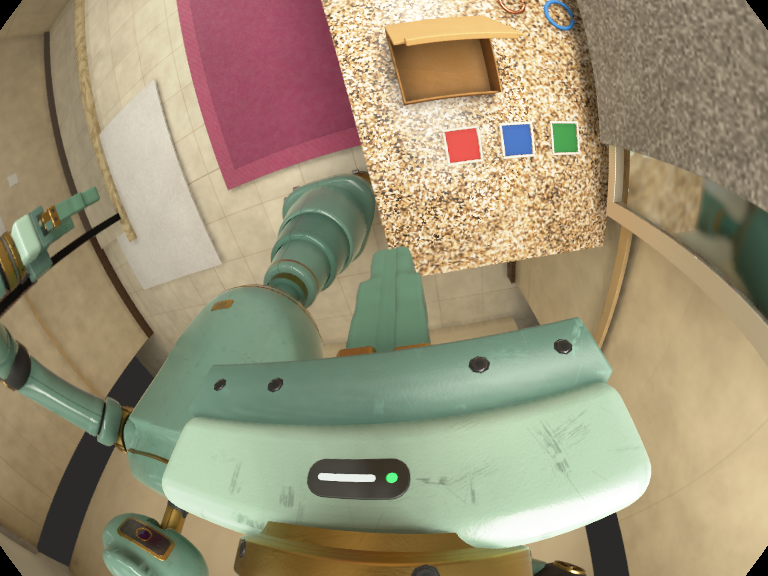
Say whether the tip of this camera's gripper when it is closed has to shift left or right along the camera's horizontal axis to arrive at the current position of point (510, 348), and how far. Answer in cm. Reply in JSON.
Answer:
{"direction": "right", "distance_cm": 2.3}

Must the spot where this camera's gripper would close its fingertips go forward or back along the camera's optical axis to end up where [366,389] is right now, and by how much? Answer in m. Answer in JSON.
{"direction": "back", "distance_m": 0.093}

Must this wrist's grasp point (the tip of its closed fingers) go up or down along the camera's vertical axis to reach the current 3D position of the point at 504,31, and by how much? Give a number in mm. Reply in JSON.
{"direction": "up", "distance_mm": 314}

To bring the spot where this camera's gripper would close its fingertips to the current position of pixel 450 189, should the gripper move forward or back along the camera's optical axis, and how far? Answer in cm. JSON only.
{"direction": "forward", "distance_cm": 39.6}

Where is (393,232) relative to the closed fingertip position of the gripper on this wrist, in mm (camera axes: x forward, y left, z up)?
(459, -15, 110)

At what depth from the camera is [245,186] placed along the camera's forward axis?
1.425m

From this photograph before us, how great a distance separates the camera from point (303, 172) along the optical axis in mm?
1383

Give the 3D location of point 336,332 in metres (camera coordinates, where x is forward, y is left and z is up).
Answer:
(2.018, 0.350, -0.328)

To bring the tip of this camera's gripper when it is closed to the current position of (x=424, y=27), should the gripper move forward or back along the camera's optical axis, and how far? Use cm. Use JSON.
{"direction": "forward", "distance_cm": 12.6}

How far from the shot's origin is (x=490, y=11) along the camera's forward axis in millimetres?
322

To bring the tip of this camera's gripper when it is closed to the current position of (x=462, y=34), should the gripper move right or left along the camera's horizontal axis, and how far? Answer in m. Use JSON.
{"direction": "right", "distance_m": 0.091}

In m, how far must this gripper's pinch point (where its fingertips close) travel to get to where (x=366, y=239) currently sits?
1.197

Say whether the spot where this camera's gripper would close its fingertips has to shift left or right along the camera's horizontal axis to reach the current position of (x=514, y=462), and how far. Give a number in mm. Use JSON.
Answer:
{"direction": "right", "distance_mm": 16}

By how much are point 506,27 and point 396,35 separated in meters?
0.161

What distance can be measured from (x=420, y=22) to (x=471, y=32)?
0.141m

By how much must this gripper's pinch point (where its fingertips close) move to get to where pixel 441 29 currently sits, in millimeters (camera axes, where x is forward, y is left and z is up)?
(109, -74, 344)

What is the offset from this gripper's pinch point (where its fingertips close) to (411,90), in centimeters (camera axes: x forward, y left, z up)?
(28.4, -4.6, 36.3)

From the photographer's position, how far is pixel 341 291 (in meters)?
1.810

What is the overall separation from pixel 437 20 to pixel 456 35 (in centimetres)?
13.6

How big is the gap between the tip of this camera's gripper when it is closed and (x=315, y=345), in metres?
0.418
